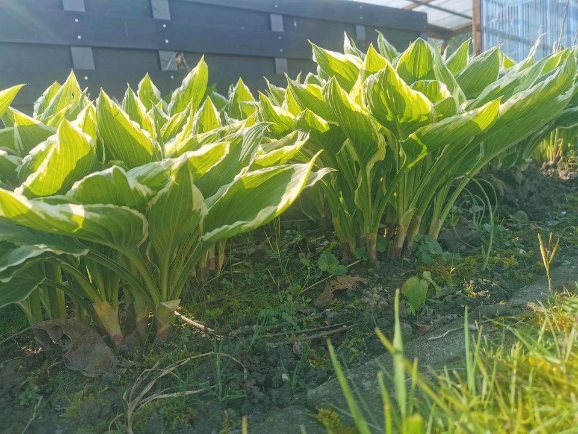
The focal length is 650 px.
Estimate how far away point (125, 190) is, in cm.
72.6
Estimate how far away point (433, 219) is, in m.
1.09
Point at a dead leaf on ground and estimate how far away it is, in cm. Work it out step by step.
Position in the image: (76, 345)
Opposite edges: (35, 323), (113, 366)
Apparent size = √((113 − 35)² + (366 − 323)²) = 89 px
True size ≈ 11.6 cm
Distance = focal length × true size ÷ apparent size = 650 × 11.6 ÷ 89 = 84.7 cm
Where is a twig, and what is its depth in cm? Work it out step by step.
Position in the image: (276, 326)
Opposite edges: (230, 333), (328, 310)
Apparent size = √((328 − 230)² + (333 − 310)²) = 101 px
True size ≈ 13.8 cm
Distance = focal length × true size ÷ apparent size = 650 × 13.8 ÷ 101 = 88.8 cm
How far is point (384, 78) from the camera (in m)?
0.85
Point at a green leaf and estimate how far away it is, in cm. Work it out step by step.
Position in the image: (253, 200)
Opposite edges: (203, 229), (313, 164)
Apparent size = √((313 − 203)² + (229 − 164)²) = 128 px
True size ≈ 15.6 cm
Distance = focal length × true size ÷ apparent size = 650 × 15.6 ÷ 128 = 79.2 cm
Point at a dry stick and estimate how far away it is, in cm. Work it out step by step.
Position in the image: (302, 331)
Opposite edges: (244, 339), (350, 321)
Apparent size = √((350 − 244)² + (339 − 321)²) = 108 px
True size ≈ 14.8 cm
Distance = focal length × true size ÷ apparent size = 650 × 14.8 ÷ 108 = 89.1 cm
